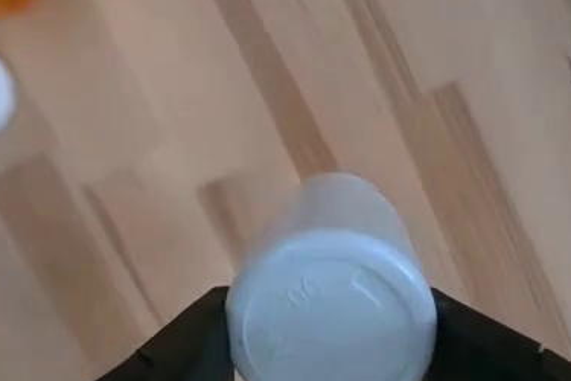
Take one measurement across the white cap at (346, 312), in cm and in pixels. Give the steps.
Actual span ≈ 3.7 cm
Edge pixels: (260, 249), (424, 371)
Apparent span = √((424 - 260)² + (371 - 249)²) = 204 px
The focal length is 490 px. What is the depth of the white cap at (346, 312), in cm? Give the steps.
Distance = focal length × actual span / apparent span = 490 × 3.7 / 204 = 8.9 cm
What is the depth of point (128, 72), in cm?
20.0
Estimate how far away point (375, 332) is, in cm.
8.7
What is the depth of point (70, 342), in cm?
23.7
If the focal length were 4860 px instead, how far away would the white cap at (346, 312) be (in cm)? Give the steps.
Distance = focal length × actual span / apparent span = 4860 × 3.7 / 204 = 88.1 cm
